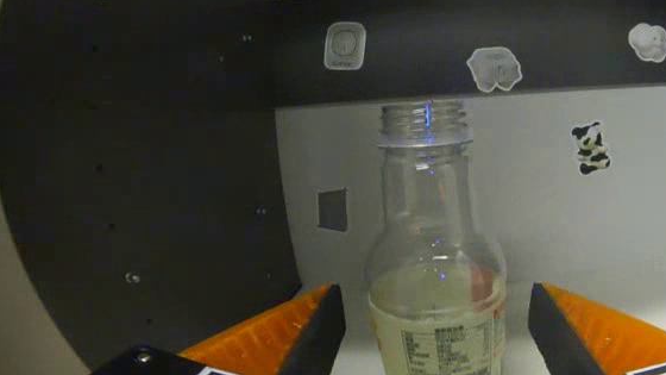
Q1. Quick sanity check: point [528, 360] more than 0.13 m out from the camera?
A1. Yes

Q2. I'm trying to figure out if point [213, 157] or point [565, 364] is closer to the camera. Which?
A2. Point [565, 364]

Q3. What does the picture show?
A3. An open, clear bottle with a printed label stands between two orange-and-black gripper fingers, in front of a dark and pale surface with stickers on it.

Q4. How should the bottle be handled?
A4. Grip it gently around the body and keep it upright, since it has no cap on.

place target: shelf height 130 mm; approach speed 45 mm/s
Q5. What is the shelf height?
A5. 130 mm

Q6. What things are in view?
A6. Clear bottle, stickers, orange gripper fingers

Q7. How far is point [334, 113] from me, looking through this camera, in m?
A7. 0.332 m

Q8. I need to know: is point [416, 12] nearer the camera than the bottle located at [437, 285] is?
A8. No

